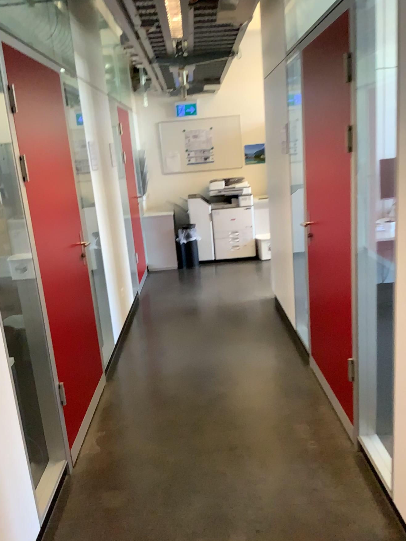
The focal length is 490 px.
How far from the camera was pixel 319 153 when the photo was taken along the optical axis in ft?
8.82

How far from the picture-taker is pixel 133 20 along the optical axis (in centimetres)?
281

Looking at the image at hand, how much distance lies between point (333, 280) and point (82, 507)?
5.54 feet

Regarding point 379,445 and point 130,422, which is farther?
point 130,422

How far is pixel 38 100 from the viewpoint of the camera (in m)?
2.57

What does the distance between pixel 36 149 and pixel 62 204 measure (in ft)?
1.62

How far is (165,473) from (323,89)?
2.12 metres

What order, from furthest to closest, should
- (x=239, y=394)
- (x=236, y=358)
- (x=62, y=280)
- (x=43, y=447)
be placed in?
(x=236, y=358) > (x=239, y=394) > (x=62, y=280) > (x=43, y=447)

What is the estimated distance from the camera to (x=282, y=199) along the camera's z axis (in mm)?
3955

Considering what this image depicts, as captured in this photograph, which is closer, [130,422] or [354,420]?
[354,420]

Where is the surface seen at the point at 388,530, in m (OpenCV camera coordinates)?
(0.76, 1.07, 2.01)

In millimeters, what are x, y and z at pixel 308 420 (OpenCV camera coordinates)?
(611, 873, 2853)

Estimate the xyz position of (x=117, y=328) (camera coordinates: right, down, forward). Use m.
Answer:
(-0.74, 0.50, 4.23)

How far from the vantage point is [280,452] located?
8.44 feet

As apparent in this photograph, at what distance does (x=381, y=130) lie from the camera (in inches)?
80.8

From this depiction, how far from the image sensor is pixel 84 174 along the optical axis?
352cm

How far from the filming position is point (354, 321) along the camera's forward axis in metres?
2.33

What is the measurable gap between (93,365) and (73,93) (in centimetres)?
198

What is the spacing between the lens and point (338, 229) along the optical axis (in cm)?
249

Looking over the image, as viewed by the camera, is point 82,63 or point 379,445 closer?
point 379,445

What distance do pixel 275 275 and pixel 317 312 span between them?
4.99 feet

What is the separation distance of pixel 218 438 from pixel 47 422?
0.93m

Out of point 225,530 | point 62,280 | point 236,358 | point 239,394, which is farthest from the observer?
point 236,358
